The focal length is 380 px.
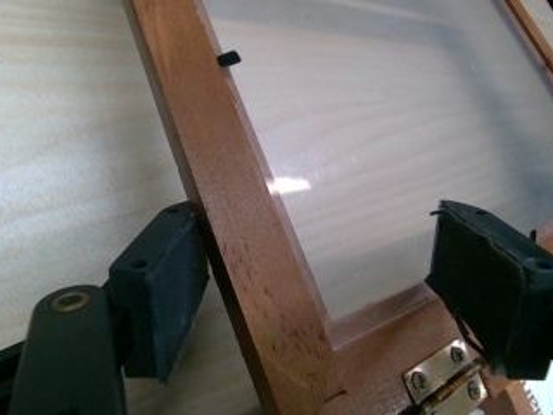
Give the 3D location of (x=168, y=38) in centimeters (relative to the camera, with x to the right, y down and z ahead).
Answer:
(-2.7, -4.2, 9.5)

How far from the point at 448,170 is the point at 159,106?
6.79 inches

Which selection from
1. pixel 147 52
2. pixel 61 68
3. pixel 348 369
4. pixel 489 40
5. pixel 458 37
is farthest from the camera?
pixel 489 40

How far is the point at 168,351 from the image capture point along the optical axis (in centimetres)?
7.1

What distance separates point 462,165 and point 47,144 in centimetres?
20.7

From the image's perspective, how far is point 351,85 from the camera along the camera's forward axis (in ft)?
0.648

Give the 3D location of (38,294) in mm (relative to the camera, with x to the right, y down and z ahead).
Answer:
(-62, 23, 100)

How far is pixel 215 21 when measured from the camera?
169 millimetres

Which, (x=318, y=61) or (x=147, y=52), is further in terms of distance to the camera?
(x=318, y=61)

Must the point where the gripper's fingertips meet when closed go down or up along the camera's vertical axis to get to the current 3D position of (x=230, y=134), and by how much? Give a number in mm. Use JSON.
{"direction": "up", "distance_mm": 25}

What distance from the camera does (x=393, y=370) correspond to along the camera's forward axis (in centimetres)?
7.5

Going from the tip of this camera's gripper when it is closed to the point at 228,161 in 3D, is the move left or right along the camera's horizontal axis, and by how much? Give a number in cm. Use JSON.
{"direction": "left", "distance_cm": 2.5}

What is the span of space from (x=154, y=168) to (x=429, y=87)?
186 mm

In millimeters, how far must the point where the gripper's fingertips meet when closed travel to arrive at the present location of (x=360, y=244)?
51

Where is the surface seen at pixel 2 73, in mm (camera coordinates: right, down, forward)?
(-84, -41, 118)

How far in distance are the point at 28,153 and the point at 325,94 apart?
12.8cm

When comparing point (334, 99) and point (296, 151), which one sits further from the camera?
point (334, 99)

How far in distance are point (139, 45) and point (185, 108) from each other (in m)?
0.024

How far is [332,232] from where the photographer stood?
0.154 meters

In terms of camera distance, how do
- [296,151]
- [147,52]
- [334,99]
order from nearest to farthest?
[147,52] < [296,151] < [334,99]

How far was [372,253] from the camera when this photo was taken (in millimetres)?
160

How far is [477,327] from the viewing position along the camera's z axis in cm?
7.7

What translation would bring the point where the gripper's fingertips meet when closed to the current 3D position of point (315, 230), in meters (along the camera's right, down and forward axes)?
(0.002, 0.002, 0.037)

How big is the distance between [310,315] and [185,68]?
66mm

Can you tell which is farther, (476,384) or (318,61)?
(318,61)

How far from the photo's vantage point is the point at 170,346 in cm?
7.2

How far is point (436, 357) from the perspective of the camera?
0.080 m
